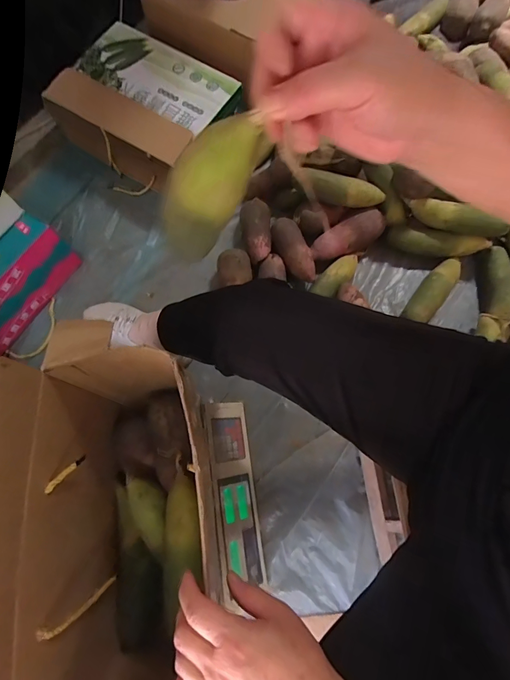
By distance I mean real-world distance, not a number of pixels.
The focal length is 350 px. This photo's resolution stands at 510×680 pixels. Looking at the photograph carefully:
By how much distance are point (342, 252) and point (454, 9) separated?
833 millimetres

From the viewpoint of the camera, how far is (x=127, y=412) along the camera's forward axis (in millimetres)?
562

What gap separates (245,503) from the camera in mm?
633

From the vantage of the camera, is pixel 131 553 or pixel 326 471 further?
pixel 326 471

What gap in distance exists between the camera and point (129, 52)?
2.641 feet

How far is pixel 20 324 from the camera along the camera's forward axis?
0.746 m

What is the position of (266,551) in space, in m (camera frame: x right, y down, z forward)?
(0.021, 0.380, 0.630)

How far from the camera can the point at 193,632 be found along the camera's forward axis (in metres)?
0.272

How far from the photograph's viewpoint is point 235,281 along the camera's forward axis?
2.373ft

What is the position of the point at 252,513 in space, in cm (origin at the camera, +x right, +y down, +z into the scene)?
(-0.4, 31.7, 63.9)

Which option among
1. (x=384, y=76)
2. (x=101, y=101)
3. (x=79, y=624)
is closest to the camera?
(x=384, y=76)

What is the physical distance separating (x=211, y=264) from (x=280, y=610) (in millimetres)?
659

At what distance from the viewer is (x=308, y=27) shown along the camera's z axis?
0.649 ft

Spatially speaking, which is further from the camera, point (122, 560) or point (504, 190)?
point (122, 560)

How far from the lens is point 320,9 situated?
0.194m

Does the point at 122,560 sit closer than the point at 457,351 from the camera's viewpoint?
No

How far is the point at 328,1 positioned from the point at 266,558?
720 millimetres

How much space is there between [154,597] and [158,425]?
24.0cm

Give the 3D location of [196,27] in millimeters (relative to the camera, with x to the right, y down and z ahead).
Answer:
(-137, -738, 826)

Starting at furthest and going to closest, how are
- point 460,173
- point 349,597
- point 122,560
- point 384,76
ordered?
point 349,597, point 122,560, point 460,173, point 384,76

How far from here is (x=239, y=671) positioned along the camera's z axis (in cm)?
25.2

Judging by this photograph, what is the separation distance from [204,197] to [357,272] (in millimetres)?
632

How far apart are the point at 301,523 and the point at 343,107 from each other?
0.653 m
